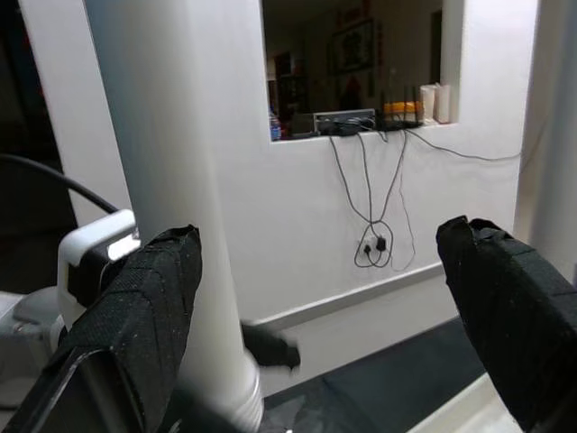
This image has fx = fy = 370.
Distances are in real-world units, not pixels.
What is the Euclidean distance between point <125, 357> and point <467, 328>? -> Point <467, 328> lies at a distance from point <125, 357> of about 7.7 cm.
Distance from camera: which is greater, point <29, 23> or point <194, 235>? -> Of the two, point <29, 23> and point <194, 235>, the farther is point <29, 23>.
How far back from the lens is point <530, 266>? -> Measured from the camera, point <530, 266> is 7.2 cm away.
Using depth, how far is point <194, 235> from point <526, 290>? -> The estimated distance from point <526, 290> to point <194, 235> is 7.8 cm.
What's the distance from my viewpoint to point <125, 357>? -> Measured from the camera, point <125, 357> is 6.1 cm away.
